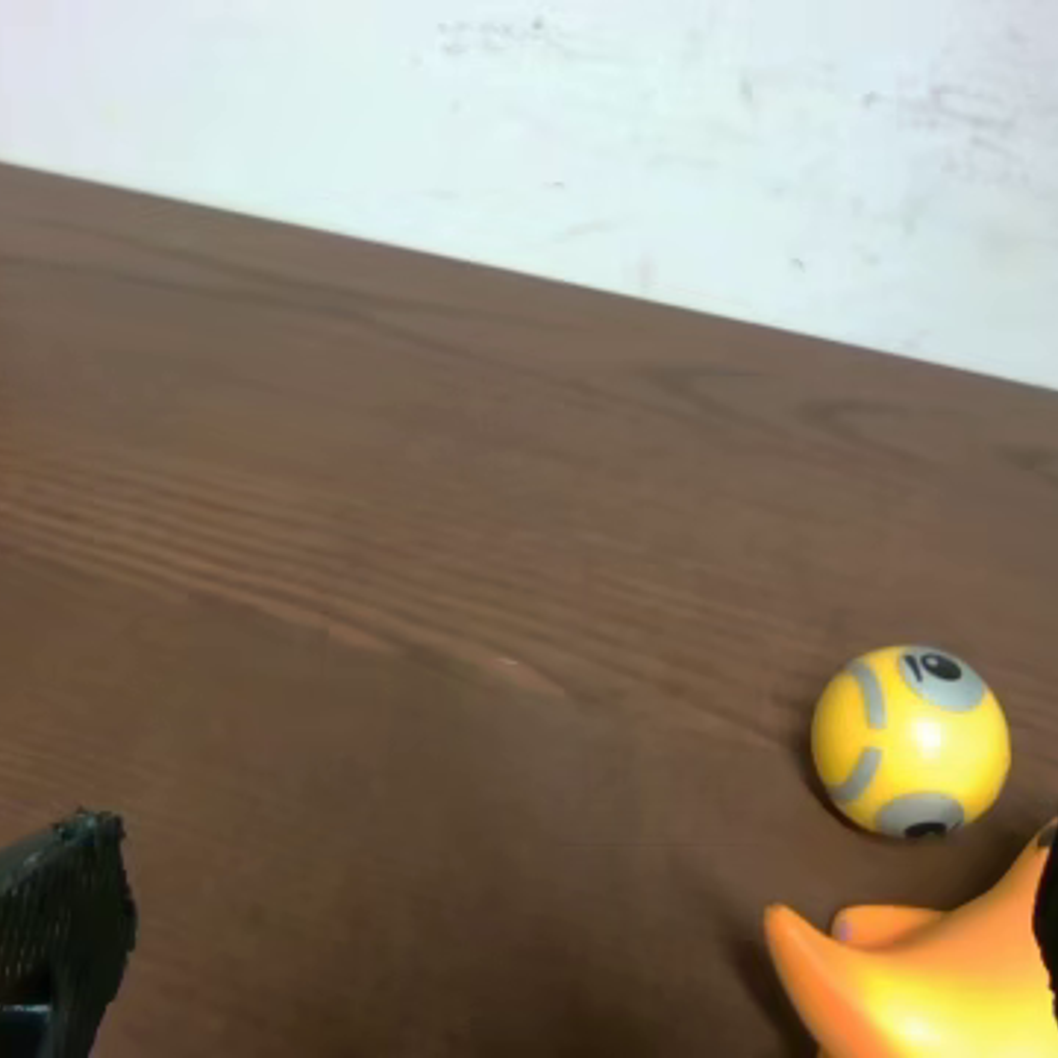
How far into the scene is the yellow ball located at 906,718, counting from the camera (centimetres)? Looks like 27.3 centimetres.
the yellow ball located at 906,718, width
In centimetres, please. Roughly 5.6 centimetres.
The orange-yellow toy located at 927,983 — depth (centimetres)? The camera is 20.2 centimetres from the orange-yellow toy located at 927,983.
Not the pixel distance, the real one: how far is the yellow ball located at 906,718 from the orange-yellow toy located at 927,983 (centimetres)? approx 8.5 centimetres
